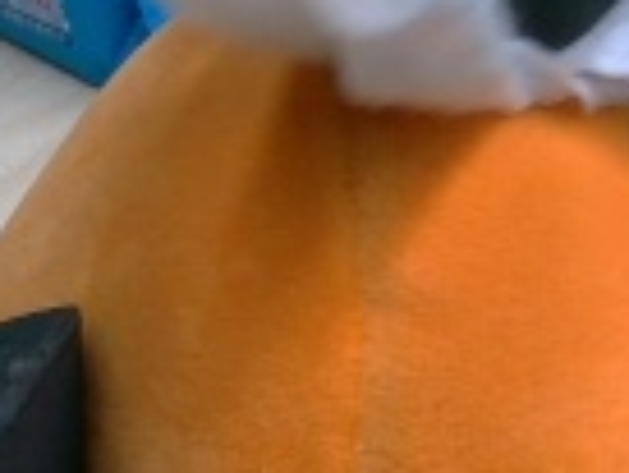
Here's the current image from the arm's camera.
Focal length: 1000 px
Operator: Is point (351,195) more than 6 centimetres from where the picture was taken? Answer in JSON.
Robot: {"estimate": true}
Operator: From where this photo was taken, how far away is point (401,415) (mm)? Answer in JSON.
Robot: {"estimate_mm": 76}
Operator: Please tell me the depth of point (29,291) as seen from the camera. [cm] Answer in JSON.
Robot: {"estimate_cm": 9.6}
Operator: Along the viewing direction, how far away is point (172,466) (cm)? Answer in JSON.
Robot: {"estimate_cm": 7.9}
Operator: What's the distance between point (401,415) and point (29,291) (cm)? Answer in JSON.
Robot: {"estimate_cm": 4.1}
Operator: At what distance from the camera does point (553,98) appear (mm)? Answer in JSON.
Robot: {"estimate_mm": 91}
